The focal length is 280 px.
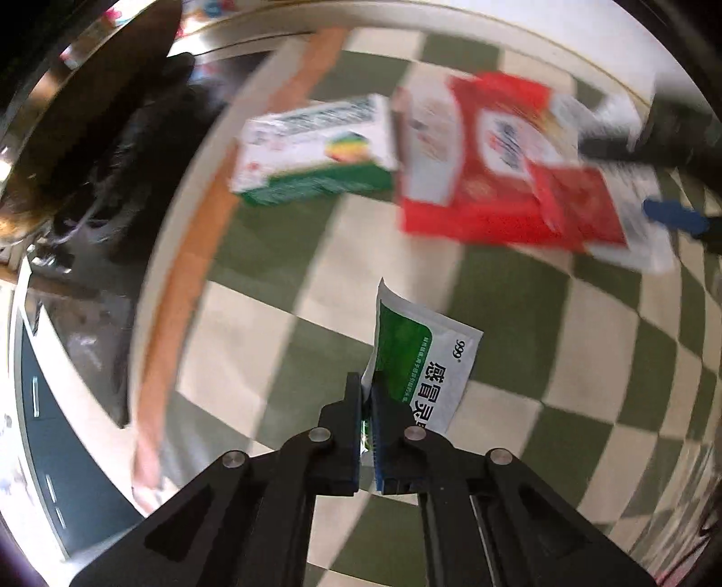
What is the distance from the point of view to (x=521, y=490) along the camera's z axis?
45 millimetres

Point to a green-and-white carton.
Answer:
(316,149)

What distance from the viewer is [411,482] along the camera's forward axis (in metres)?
0.06

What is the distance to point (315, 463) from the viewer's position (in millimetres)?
62

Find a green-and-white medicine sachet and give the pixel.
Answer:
[420,357]

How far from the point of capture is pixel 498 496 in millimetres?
45

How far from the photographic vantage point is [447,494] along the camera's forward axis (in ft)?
0.15

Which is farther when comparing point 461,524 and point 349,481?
point 349,481

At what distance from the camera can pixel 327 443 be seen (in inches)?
2.60

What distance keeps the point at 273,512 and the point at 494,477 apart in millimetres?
51

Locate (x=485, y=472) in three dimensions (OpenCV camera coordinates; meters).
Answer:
(0.032, 0.044, 0.056)

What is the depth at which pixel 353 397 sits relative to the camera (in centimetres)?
8.9

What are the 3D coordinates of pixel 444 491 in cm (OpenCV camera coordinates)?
(1.8, 3.9, 4.6)

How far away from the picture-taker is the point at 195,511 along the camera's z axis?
1.59 inches

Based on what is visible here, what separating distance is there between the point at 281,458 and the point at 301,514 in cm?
1.8
